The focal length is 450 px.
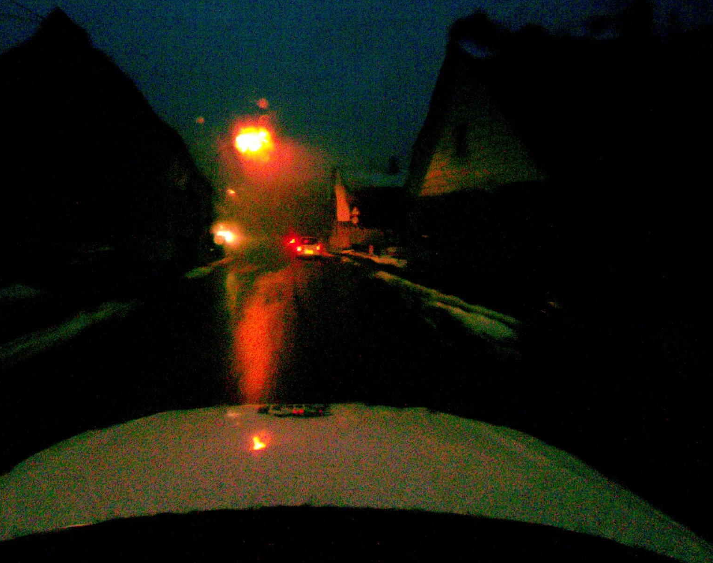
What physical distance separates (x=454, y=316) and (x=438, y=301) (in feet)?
4.99

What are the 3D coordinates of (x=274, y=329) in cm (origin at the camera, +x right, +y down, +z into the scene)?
(-129, 75, 715)

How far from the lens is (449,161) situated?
13960 mm

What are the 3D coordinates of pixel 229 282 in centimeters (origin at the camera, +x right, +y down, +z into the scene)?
(-1204, 18, 4235)

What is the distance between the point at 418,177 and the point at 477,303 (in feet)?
24.4

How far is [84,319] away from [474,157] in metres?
10.4

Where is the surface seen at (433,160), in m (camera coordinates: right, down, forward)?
(2.49, -3.89, 14.98)

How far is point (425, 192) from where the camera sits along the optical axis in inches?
610

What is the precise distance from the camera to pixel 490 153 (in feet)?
39.7

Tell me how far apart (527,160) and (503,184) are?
1029mm

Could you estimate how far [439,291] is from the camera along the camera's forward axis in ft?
39.2

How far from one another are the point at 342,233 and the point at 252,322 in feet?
95.0

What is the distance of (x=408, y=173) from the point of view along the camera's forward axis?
16331 millimetres

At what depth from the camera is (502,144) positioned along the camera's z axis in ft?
38.2

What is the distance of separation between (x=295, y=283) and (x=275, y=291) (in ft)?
6.75

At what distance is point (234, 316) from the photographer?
822cm

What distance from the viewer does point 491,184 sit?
12.1m

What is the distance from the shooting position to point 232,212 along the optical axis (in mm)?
41841
